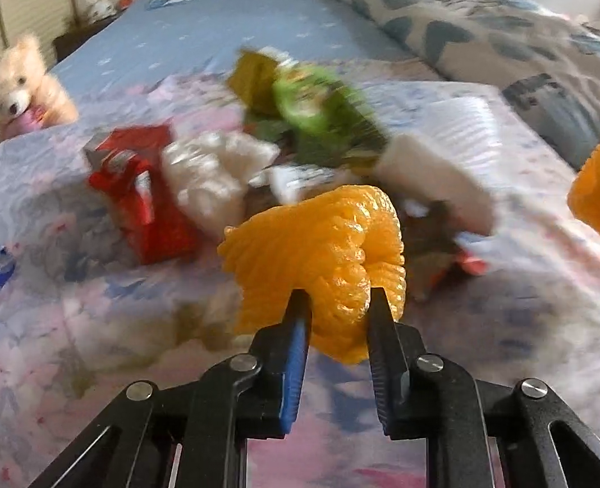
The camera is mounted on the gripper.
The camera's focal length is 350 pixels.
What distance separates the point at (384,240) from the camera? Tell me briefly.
Approximately 13 cm.
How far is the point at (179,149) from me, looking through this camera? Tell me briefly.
Depth: 20 cm.
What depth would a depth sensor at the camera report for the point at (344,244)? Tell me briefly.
11 cm, roughly.
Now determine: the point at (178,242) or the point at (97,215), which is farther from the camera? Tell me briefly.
Farther: the point at (97,215)
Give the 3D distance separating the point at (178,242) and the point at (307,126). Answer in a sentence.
It comes to 12 cm.
